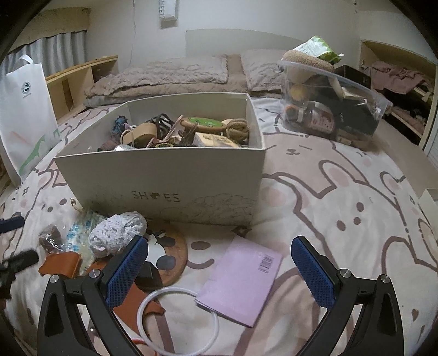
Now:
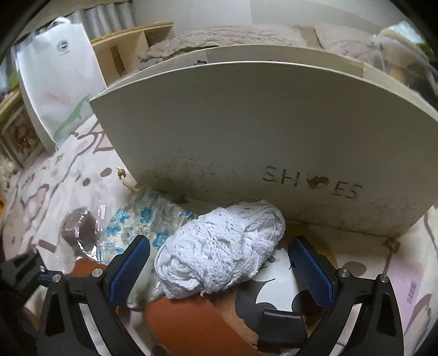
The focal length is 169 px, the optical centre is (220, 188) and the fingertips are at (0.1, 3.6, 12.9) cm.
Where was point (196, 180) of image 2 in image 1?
[109, 202]
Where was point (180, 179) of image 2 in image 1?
[102, 202]
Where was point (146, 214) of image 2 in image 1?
[88, 223]
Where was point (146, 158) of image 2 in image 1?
[85, 192]
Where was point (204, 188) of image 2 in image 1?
[114, 206]
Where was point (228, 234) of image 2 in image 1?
[116, 226]
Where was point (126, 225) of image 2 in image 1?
[78, 232]
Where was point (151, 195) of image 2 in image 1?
[90, 212]
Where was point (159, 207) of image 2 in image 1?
[94, 218]
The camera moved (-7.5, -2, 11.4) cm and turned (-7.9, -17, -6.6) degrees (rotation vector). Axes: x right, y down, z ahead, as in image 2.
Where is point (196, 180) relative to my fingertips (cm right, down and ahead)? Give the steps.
Same point in image 1: (109, 202)
Lens distortion: too large to triangulate
Depth ≈ 13.5 cm
Right of the camera = (x − centre x) × depth ÷ focal length = (196 − 220) × 13.5 ÷ 169 = -1.9 cm
Down from the camera = (y − centre y) × depth ÷ focal length = (180 − 188) × 13.5 ÷ 169 = -0.6 cm
From the fingertips = (right, down, depth) − fingertips = (-1.9, -0.6, 13.5) − (0.1, 3.6, 12.9) = (-2.0, -4.2, 0.6) cm
If I closed now, would that point be between the fingertips? no
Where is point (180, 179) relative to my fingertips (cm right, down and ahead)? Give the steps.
Same point in image 1: (102, 202)
Lens distortion: too large to triangulate
Depth ≈ 14.3 cm
Right of the camera = (x − centre x) × depth ÷ focal length = (180 − 220) × 14.3 ÷ 169 = -3.4 cm
Down from the camera = (y − centre y) × depth ÷ focal length = (179 − 188) × 14.3 ÷ 169 = -0.8 cm
From the fingertips = (right, down, depth) − fingertips = (-3.4, -0.8, 14.3) − (0.1, 3.6, 12.9) = (-3.5, -4.4, 1.4) cm
If I closed now, would that point be between the fingertips? no
